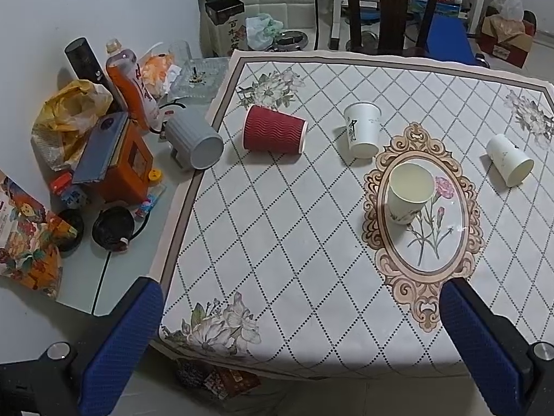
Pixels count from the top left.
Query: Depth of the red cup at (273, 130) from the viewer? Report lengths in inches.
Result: approximately 23.8in
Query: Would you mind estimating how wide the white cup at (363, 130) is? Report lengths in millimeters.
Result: approximately 64mm
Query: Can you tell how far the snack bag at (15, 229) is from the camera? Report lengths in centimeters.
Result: approximately 42.3cm
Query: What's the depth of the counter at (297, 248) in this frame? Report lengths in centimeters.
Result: approximately 54.3cm
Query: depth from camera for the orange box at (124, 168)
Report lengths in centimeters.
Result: approximately 53.3cm
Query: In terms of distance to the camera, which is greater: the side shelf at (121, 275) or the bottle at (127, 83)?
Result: the bottle
